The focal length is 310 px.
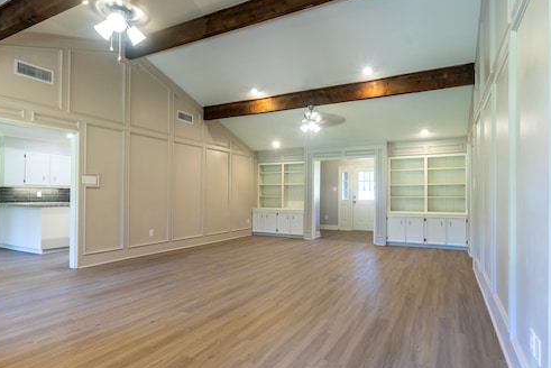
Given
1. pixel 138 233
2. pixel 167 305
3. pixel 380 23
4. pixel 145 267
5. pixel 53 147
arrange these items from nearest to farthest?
1. pixel 167 305
2. pixel 380 23
3. pixel 145 267
4. pixel 138 233
5. pixel 53 147

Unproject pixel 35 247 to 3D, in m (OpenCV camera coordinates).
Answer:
(-4.77, 1.28, 6.47)

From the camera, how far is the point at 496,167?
8.64 feet

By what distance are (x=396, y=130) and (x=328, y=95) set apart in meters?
2.09

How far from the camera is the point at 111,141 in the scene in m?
5.66

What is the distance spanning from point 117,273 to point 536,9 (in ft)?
17.7

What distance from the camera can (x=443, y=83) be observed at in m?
5.10

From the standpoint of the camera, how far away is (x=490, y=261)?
2986 millimetres

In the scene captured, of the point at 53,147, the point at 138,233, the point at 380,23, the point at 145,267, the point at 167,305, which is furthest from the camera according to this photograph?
the point at 53,147

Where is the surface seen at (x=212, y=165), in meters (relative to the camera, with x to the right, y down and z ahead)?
(-1.54, -0.44, 7.89)

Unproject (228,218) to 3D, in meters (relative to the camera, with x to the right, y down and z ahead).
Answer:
(-1.23, 0.92, 8.34)

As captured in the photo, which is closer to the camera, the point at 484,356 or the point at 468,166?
the point at 484,356

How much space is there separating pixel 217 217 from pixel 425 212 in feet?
16.6

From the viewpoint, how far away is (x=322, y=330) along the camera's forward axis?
2681 mm

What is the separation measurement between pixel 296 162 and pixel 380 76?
3990mm

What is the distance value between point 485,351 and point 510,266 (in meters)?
0.72

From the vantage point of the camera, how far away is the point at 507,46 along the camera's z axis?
219 centimetres

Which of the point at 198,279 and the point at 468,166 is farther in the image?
the point at 468,166

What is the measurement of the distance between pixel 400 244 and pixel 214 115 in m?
5.36

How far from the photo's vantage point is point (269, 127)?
797 cm

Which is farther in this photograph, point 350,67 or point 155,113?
point 155,113

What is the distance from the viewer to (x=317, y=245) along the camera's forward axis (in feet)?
24.2

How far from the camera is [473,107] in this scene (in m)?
5.39
